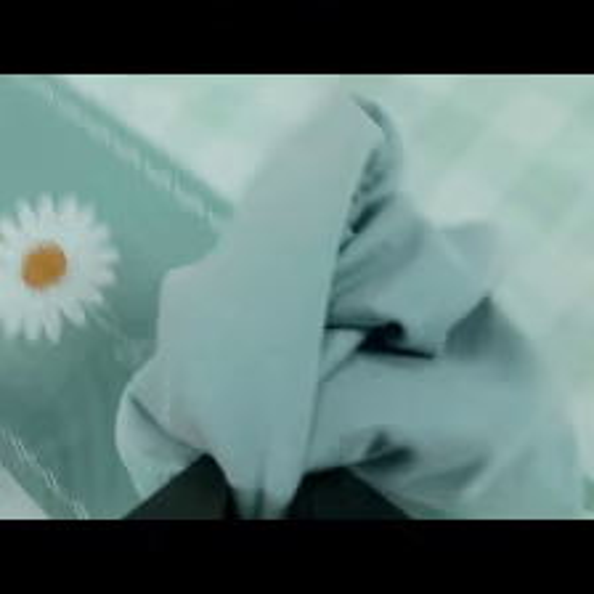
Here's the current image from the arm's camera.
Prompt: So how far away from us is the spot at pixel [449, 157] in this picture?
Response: 16.4 inches

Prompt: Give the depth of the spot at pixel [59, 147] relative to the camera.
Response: 15.9 inches

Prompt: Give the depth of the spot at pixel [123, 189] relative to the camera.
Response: 15.3 inches

